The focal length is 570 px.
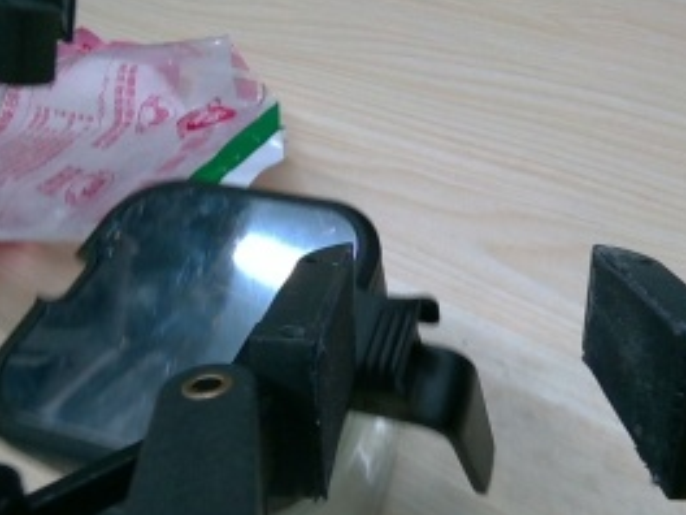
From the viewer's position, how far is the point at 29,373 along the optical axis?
0.13 m

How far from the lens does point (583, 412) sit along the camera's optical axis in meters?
0.18

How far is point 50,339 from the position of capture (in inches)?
5.28

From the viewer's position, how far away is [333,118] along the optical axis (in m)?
0.30

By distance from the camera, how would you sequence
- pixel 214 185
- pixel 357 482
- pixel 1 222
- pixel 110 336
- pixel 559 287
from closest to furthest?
pixel 110 336 < pixel 214 185 < pixel 357 482 < pixel 559 287 < pixel 1 222

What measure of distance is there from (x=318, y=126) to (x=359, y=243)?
0.19 metres

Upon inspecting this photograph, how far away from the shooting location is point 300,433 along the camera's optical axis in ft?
0.24

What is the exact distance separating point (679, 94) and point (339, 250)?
26.3 centimetres

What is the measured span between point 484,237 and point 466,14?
190 millimetres

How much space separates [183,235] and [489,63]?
0.24m

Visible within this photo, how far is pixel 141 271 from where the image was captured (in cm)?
14.1

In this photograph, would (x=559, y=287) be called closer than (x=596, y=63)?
Yes

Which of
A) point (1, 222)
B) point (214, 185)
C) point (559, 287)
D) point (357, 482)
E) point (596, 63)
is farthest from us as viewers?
point (596, 63)

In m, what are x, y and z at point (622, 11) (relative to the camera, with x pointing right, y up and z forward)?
(0.175, 0.154, 0.330)

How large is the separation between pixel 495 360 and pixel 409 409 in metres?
0.10

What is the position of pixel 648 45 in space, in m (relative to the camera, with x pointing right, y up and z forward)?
(0.177, 0.124, 0.305)

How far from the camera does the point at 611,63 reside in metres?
0.30

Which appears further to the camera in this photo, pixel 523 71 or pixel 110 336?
pixel 523 71

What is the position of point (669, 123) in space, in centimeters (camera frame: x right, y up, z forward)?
(16.4, 6.8, 26.3)

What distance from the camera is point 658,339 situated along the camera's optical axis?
0.228ft

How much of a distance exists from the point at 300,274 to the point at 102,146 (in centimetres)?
19.6

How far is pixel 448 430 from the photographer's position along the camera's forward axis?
0.11 meters

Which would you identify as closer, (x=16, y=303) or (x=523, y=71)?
(x=16, y=303)
